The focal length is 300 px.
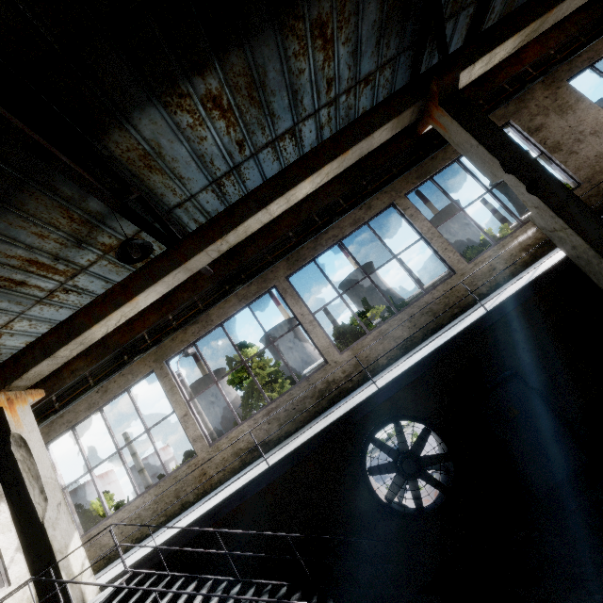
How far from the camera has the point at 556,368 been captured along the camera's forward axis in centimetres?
707

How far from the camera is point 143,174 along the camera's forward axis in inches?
221

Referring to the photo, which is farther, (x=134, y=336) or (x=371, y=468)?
(x=134, y=336)

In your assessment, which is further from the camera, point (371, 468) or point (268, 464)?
point (371, 468)

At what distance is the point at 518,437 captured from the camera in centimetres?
642

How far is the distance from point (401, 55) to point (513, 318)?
22.1ft

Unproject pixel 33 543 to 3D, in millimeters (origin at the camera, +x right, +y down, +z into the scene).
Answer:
(-4244, 3826, 4773)

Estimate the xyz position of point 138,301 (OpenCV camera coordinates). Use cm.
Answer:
(-305, -1, 562)

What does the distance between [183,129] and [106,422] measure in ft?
25.4

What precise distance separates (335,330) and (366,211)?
1558 cm

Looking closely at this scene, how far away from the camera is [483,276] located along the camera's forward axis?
7746 mm

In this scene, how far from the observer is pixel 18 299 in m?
6.25

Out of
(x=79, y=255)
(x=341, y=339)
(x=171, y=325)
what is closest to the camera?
(x=79, y=255)

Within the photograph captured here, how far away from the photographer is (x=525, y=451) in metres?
6.35

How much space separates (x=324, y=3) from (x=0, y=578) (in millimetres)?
13212

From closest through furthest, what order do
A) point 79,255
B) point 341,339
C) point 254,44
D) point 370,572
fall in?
point 254,44 → point 79,255 → point 370,572 → point 341,339

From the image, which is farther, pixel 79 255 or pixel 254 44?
pixel 79 255

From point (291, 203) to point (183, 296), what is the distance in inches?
182

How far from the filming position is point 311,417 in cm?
754

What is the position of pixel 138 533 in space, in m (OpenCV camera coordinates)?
(-4.03, 5.76, 7.48)

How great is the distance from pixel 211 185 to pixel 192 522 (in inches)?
257

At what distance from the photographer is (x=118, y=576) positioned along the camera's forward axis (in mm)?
5031

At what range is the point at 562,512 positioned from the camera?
19.6 feet
